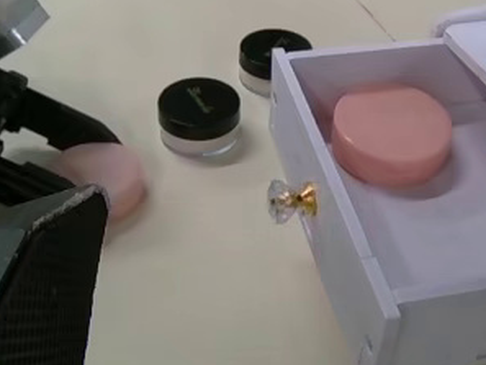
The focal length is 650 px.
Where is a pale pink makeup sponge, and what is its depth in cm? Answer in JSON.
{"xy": [393, 133], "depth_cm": 29.0}
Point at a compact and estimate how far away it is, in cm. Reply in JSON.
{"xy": [197, 108], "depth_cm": 41.9}
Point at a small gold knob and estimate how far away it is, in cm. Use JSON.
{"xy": [285, 200], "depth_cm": 25.7}
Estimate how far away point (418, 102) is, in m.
0.31
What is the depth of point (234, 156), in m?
0.42
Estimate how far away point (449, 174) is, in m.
0.30
